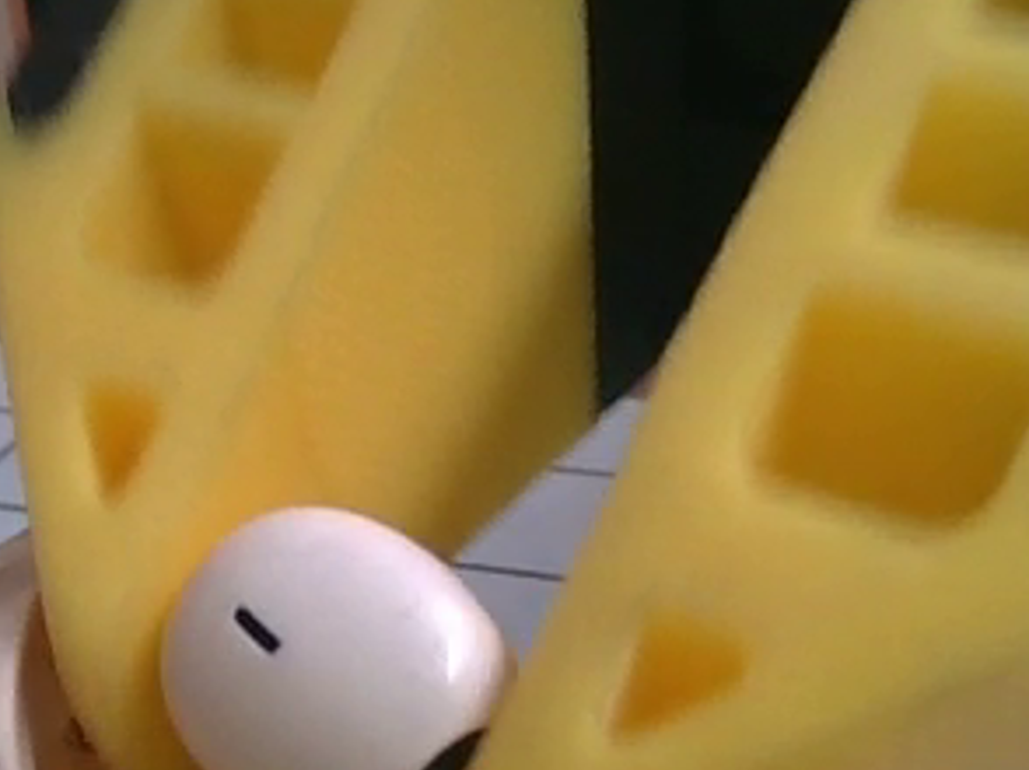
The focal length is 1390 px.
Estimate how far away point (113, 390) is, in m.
0.07
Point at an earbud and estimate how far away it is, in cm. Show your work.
Location: (337, 673)
Endpoints: (174, 616), (471, 750)
Apparent span = √((471 − 174)² + (750 − 616)²) = 326 px
Actual span ≈ 1.5 cm
Distance = focal length × actual span / apparent span = 1390 × 1.5 / 326 = 6.4 cm
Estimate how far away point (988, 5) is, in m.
0.06
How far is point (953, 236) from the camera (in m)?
0.07
